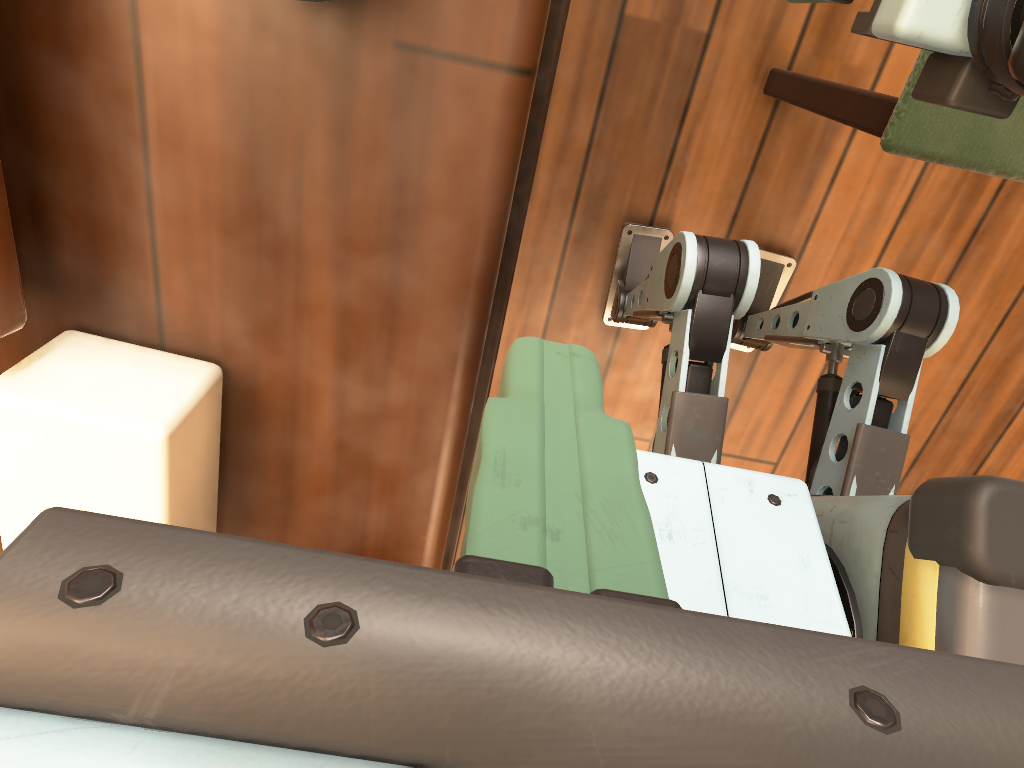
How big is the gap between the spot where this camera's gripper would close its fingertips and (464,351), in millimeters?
301

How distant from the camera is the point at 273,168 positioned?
0.391 meters

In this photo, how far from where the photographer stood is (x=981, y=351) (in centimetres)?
126.3

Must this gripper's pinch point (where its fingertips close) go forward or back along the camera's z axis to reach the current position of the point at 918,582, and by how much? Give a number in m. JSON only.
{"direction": "forward", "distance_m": 0.128}

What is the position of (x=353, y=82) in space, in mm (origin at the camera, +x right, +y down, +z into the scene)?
(-89, -169, 366)

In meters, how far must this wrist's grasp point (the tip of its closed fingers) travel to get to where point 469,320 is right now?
0.291

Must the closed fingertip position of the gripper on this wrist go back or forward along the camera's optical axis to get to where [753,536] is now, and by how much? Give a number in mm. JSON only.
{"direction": "forward", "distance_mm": 154}

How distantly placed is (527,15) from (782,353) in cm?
107.7

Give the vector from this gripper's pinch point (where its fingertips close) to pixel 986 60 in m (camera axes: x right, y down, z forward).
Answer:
(0.190, -0.134, 0.121)

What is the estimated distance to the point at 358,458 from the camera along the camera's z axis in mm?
497

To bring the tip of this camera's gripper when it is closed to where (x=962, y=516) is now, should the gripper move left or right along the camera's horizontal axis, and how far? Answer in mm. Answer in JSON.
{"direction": "right", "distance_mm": 173}

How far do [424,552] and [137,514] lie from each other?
218 mm

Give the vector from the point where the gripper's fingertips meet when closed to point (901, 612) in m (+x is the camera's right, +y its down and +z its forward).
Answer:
(0.163, 0.102, 0.135)

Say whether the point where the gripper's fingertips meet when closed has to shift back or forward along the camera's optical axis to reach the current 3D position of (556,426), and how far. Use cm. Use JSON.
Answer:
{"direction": "back", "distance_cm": 3.6}

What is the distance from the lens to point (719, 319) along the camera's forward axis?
745 millimetres

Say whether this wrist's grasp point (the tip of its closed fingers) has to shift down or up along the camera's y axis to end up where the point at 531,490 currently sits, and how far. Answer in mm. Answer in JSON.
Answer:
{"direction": "down", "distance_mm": 17}

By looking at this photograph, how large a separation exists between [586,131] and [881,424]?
646 millimetres

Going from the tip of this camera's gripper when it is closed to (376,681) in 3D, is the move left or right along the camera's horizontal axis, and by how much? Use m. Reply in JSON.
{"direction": "left", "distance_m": 0.019}

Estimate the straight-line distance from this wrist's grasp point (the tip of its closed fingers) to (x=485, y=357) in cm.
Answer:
35.6

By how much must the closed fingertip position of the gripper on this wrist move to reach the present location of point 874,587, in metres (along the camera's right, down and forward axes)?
(0.164, 0.098, 0.157)
